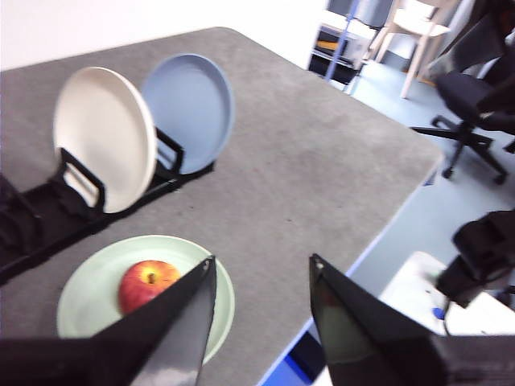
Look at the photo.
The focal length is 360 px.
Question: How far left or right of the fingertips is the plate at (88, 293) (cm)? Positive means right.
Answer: -21.5

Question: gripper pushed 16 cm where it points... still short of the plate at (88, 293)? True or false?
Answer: true

